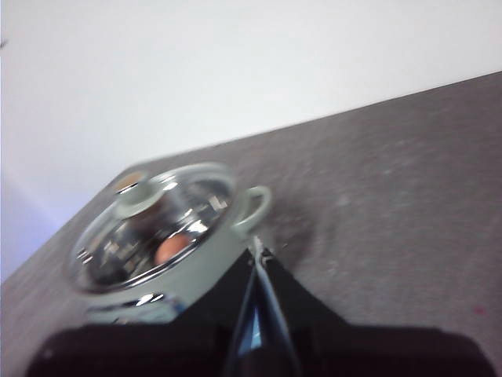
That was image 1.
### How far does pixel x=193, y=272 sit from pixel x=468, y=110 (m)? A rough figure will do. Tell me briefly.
Close to 0.53 m.

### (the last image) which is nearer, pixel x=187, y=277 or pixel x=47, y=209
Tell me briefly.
Pixel x=187, y=277 sits closer.

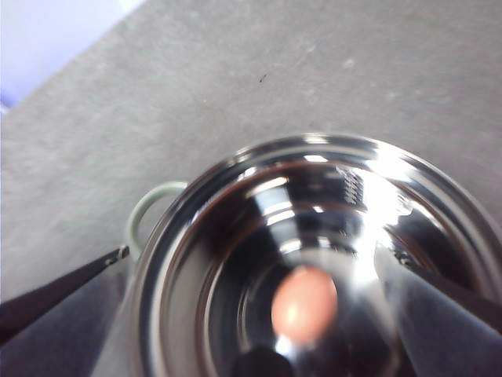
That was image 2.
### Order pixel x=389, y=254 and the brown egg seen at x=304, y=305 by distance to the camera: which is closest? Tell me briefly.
Going with pixel x=389, y=254.

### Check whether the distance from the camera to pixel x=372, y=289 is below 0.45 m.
yes

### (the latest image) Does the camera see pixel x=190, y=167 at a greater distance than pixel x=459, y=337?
yes

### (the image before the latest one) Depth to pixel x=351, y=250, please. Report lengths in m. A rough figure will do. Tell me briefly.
It's 0.45 m away.

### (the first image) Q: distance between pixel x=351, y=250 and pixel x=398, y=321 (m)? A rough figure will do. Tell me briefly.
I'd say 0.12 m.

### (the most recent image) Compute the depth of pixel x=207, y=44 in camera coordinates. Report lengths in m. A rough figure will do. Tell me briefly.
Around 0.56 m.

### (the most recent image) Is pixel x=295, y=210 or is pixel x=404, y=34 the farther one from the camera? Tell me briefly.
Pixel x=404, y=34 is the farther one.

